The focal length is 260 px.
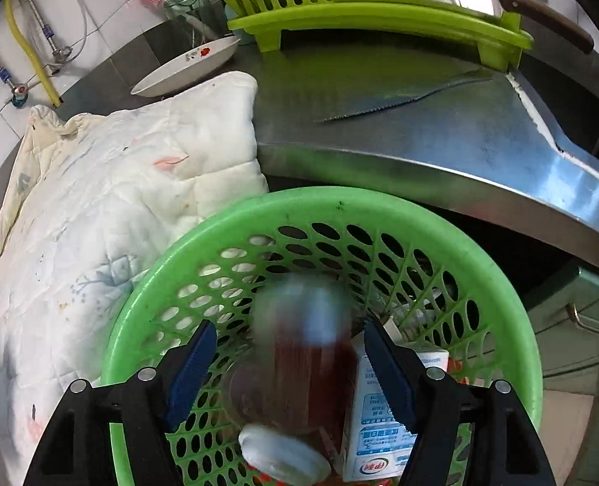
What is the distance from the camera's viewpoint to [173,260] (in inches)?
6.24

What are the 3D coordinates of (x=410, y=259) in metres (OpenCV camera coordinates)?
(0.072, 0.010, 0.155)

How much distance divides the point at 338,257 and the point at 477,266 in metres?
0.104

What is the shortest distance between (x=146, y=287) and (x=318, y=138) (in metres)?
0.148

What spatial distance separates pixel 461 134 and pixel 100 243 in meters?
0.242

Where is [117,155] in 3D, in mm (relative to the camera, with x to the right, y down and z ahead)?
(-174, -88, 191)

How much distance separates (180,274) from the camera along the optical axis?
166 millimetres

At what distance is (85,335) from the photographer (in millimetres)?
115

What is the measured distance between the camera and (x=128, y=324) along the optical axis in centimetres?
13.9

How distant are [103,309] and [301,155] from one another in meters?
0.162

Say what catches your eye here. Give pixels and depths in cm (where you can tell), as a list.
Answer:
- green basket [331,208]: 15.6 cm
- red can [302,349]

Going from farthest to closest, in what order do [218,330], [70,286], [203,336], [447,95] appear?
[218,330]
[447,95]
[70,286]
[203,336]

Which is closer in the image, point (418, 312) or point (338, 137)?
point (338, 137)

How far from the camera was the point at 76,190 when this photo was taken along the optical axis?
18.7 centimetres

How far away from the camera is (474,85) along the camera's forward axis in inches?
6.30

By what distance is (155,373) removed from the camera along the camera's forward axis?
0.066 m

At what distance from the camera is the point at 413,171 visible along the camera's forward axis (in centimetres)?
12.7

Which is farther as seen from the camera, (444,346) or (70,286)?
(444,346)
